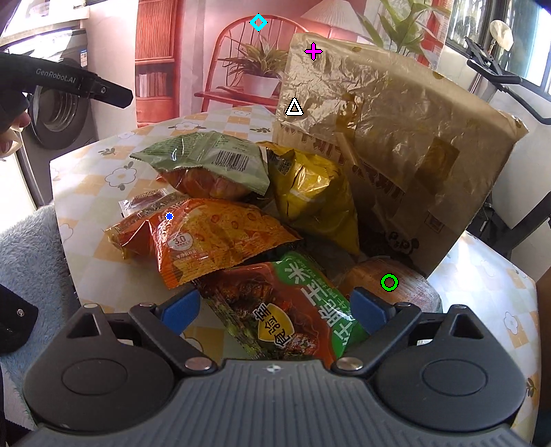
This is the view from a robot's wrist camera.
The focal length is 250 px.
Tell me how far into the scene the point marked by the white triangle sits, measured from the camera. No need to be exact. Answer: About 31cm
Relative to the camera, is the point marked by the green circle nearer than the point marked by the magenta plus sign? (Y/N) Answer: Y
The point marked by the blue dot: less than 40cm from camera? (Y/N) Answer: Y
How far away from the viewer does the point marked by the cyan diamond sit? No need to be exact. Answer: About 70cm
